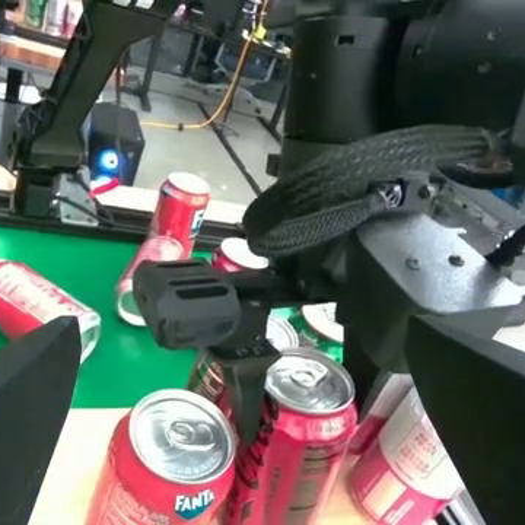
gripper nearer the Coca-Cola can at <404, 480> vs the red can at <290, 461> ... the red can
